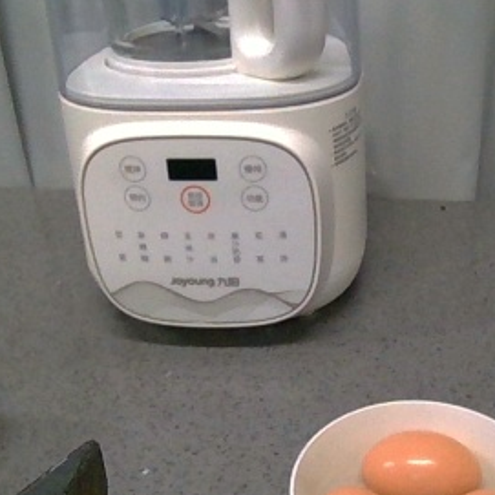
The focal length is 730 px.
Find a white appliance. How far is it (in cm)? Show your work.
Location: (258, 174)
Opposite edges: (60, 92), (358, 78)
Apparent size = √((358 - 60)² + (92 - 78)²) = 298 px
Physical size ≈ 18.6 cm
Depth = focal length · physical size / apparent size = 730 · 18.6 / 298 = 45.6 cm
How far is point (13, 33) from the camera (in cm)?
68.7
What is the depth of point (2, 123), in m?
0.720
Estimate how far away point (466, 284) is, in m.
0.577
